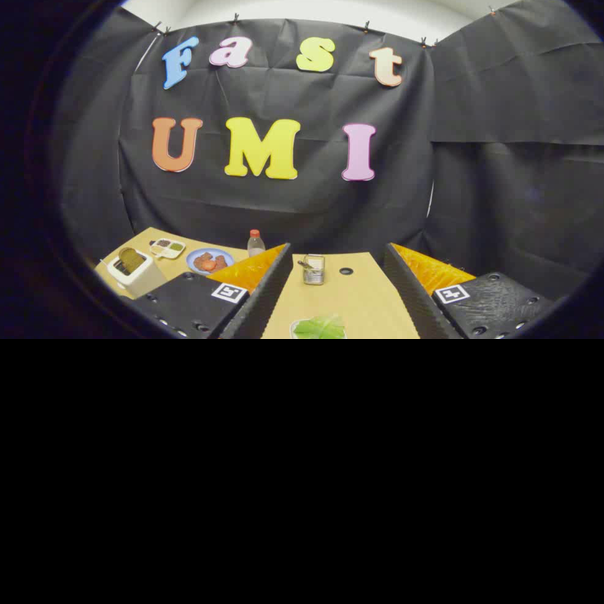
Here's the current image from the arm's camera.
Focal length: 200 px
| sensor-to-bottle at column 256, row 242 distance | 0.60 m |
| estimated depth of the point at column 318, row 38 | 0.85 m |
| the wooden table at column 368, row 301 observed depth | 0.47 m |
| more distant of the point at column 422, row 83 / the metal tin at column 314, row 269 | The point at column 422, row 83 |
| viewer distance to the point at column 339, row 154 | 0.92 m |
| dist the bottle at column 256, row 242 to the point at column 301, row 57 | 0.97 m |
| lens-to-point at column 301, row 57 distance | 0.86 m |
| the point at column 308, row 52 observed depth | 0.86 m |
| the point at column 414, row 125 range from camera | 0.89 m |
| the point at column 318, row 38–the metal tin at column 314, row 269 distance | 1.24 m |
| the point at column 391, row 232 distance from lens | 0.94 m |
